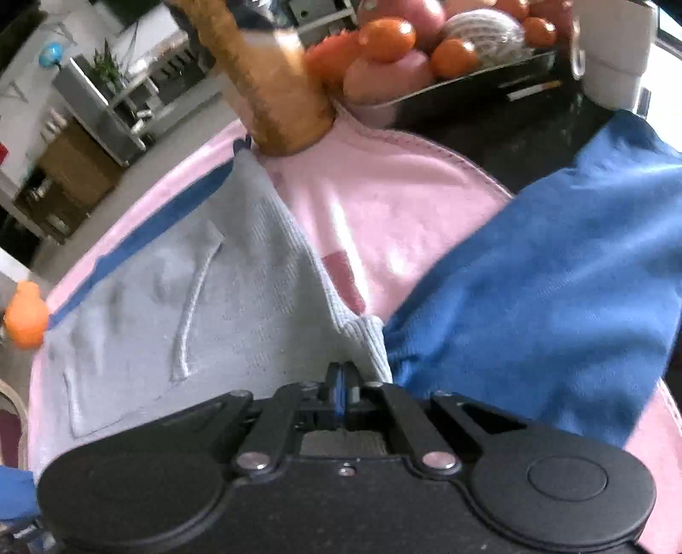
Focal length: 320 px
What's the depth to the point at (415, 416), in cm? 7.7 centimeters
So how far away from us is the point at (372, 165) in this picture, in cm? 24.6 centimeters
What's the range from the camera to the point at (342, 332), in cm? 16.2 centimeters
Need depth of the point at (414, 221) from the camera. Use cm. 20.7 centimeters
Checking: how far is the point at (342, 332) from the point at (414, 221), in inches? 3.7 inches
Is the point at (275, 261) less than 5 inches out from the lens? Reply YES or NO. NO
